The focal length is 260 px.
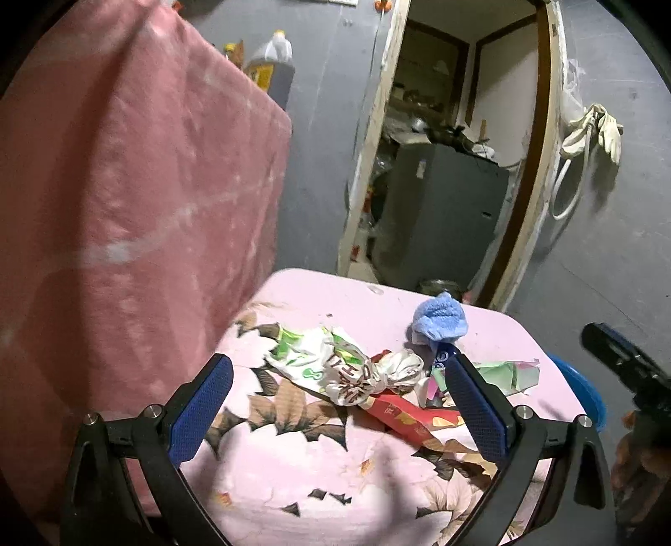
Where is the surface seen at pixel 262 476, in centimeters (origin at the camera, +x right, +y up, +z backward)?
(-4.5, -11.7, -11.9)

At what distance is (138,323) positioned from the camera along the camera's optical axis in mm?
103

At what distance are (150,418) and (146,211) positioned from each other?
0.305 feet

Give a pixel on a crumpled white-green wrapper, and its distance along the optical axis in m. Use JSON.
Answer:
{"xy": [336, 366], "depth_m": 0.180}

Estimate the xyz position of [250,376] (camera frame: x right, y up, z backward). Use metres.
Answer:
(-0.070, -0.076, -0.191)

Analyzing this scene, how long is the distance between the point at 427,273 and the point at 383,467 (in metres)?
1.239

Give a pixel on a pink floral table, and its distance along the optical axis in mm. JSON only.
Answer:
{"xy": [319, 483], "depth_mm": 123}

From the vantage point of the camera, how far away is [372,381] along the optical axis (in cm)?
16.9

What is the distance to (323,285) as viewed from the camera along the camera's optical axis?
0.365 metres

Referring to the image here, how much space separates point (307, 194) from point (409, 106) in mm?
1608

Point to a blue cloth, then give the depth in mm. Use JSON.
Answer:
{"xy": [440, 321], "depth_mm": 255}

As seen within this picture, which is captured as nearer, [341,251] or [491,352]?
[491,352]

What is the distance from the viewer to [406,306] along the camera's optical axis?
366 mm

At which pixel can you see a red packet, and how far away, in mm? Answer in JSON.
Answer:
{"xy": [411, 420], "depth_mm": 156}

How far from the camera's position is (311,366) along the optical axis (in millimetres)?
204

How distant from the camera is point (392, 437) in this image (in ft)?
0.543

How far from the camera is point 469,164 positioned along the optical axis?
103.6cm

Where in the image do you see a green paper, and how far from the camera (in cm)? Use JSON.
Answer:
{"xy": [508, 374], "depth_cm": 17.0}

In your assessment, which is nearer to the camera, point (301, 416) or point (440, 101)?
point (301, 416)

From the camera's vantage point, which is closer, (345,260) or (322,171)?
(322,171)

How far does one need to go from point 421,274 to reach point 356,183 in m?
0.727

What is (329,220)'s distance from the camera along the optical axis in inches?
30.09
